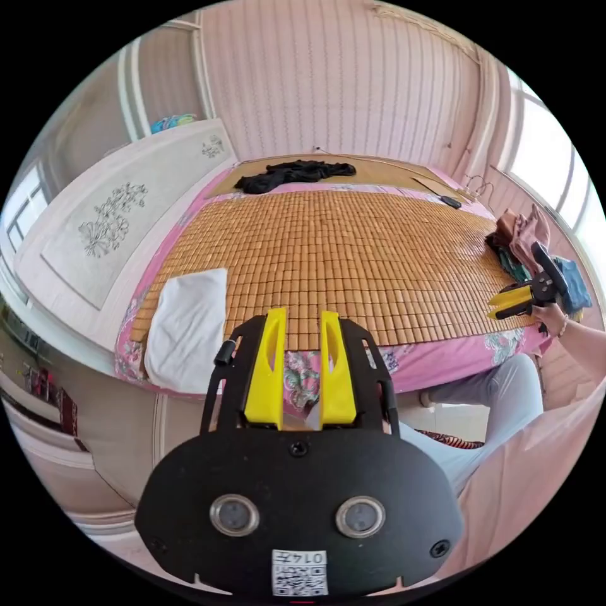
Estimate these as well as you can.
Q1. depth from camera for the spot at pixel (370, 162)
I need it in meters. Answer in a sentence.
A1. I'd estimate 1.161 m.

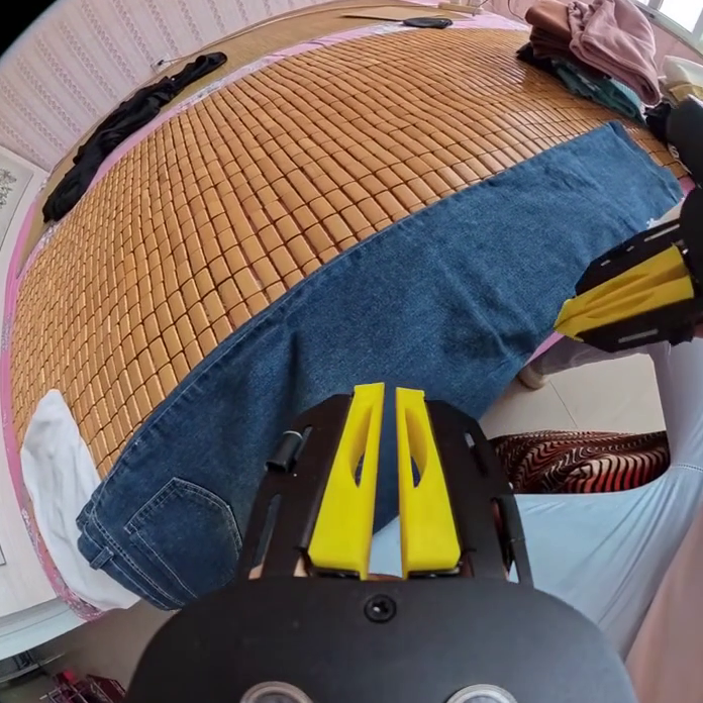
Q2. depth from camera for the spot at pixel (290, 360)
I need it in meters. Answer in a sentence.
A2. I'd estimate 0.259 m.

